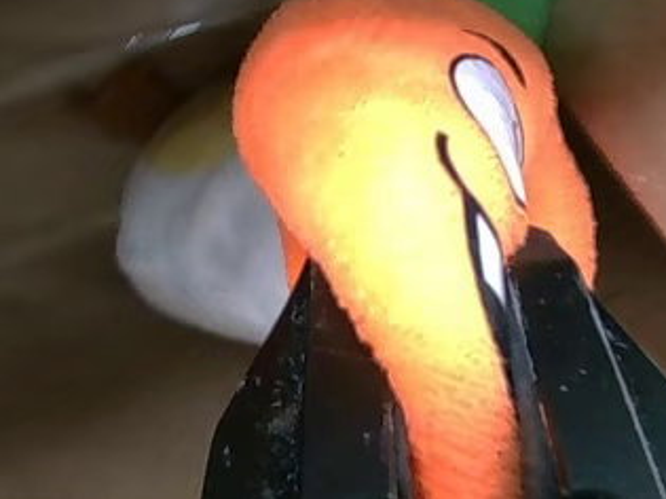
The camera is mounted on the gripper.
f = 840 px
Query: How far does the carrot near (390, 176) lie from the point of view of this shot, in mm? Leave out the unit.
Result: 71
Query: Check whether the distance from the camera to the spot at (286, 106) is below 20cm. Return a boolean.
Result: true
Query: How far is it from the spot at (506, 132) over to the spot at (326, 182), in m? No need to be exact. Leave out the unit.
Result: 0.02
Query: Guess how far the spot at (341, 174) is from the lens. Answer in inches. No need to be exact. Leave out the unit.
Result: 3
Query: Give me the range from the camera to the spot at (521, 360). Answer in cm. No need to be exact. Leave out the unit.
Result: 7
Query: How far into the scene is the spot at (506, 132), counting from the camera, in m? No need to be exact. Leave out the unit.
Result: 0.08
